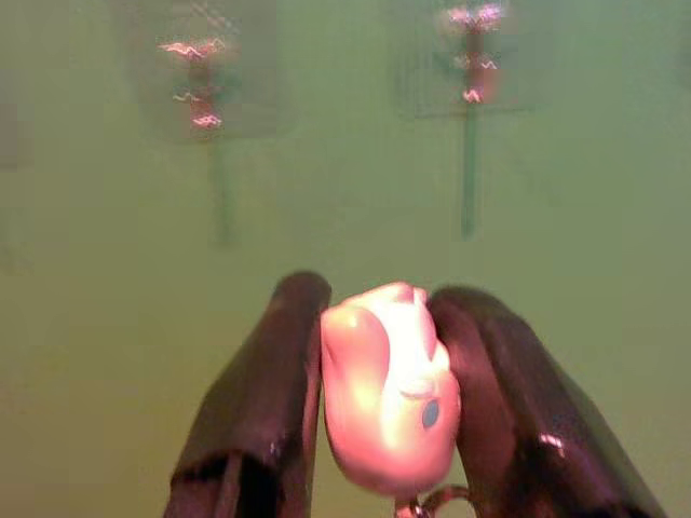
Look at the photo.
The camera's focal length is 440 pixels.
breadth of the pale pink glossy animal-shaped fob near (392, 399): 2.3 centimeters
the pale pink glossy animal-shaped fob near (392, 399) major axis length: 3.7 centimeters
